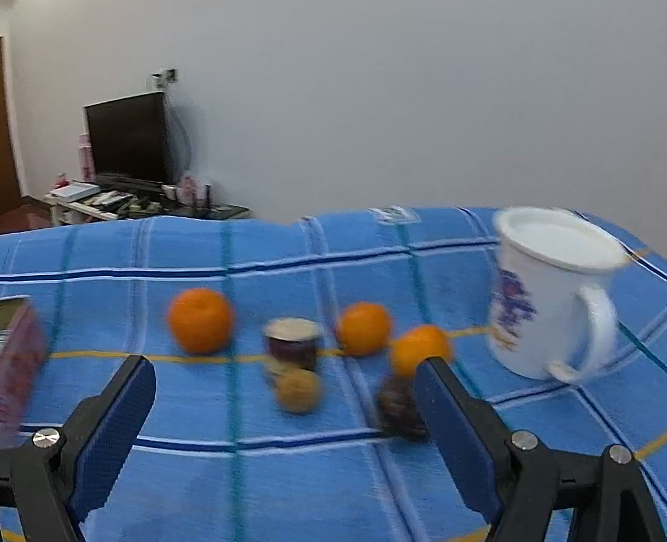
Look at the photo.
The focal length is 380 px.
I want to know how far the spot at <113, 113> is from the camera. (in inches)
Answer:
approximately 63.2 inches
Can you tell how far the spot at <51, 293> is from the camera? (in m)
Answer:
approximately 0.268 metres
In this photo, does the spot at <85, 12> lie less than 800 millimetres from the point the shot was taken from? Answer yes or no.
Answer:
no
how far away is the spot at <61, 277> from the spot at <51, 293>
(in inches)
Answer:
approximately 0.7 inches
